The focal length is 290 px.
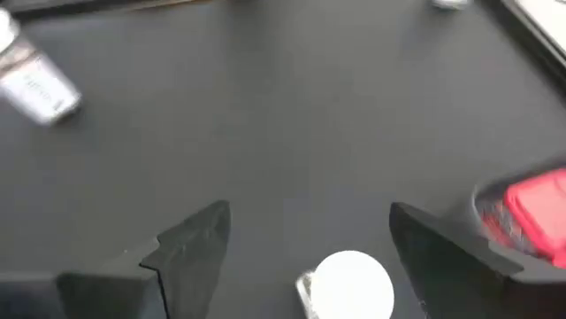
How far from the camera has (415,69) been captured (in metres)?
0.375

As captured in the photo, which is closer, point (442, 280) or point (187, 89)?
point (442, 280)

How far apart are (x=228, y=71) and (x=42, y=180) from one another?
0.235m

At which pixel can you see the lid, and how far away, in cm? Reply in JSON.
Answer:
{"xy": [355, 283], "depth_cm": 15.8}

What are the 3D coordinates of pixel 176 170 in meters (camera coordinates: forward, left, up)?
(0.303, 0.114, -0.010)

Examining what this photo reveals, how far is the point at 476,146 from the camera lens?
0.325m

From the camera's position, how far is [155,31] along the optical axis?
39.2cm

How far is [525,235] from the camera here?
0.200 meters

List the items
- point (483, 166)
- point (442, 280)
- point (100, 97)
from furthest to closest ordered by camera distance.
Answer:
point (100, 97) → point (483, 166) → point (442, 280)

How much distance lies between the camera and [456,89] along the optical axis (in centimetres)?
36.1

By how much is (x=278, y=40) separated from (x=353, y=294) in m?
0.337

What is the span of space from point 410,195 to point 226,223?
247 mm

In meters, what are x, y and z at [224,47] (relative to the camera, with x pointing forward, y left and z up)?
(0.382, 0.080, 0.152)

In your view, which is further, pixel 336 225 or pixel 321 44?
pixel 321 44

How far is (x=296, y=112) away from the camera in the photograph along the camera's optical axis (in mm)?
339

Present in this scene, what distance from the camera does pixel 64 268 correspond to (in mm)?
258

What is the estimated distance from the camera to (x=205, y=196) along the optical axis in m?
0.291

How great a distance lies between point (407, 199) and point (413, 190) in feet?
0.042
